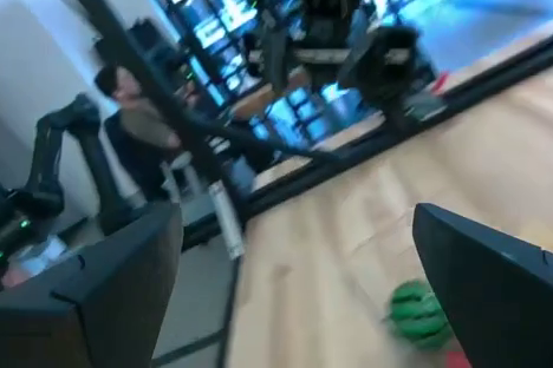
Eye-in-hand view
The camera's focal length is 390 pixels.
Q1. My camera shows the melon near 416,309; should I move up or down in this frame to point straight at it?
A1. Shift down.

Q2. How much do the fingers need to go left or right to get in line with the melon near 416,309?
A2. Should be 121 mm right.

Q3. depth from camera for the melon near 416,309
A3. Its depth is about 351 mm.

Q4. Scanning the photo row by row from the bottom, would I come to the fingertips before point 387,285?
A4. No.

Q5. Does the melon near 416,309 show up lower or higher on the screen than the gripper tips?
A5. The melon near 416,309 is lower in the picture.

